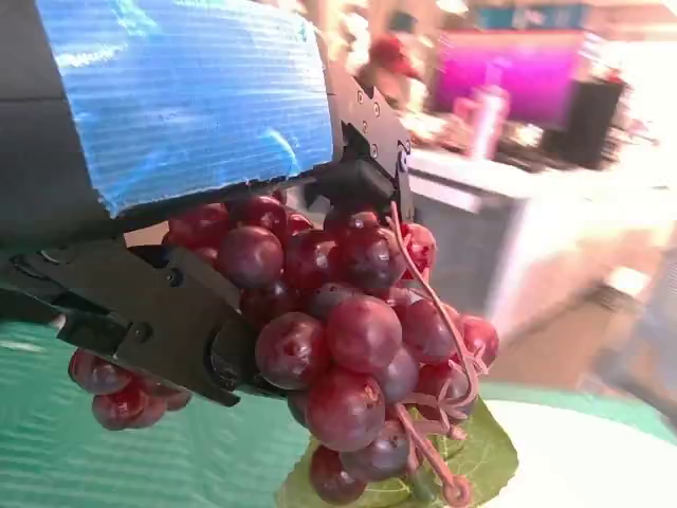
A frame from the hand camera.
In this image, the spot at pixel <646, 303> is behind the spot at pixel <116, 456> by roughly 669 mm.
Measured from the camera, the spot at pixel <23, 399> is 305 mm away.
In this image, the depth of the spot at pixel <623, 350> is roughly 1000 mm.
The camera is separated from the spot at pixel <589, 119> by 1876 mm.
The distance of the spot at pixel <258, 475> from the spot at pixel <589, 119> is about 2151 mm.
